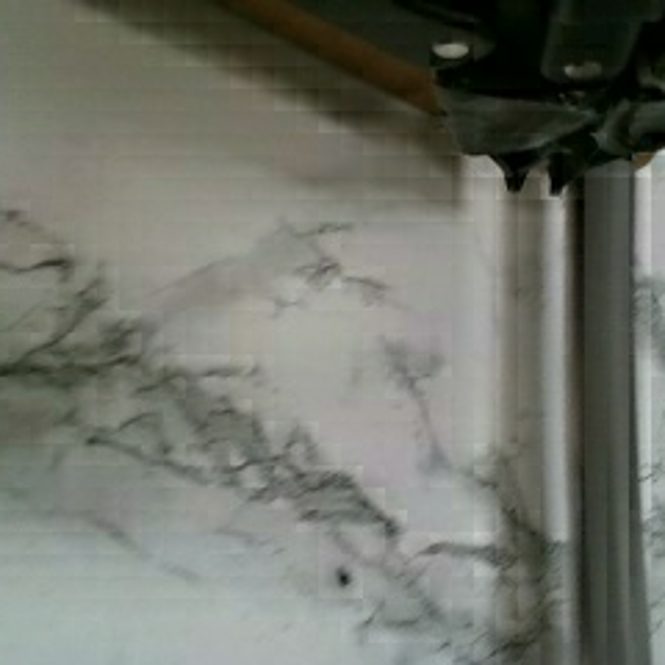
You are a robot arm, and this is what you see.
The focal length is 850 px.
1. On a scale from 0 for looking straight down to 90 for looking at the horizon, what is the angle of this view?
34 deg.
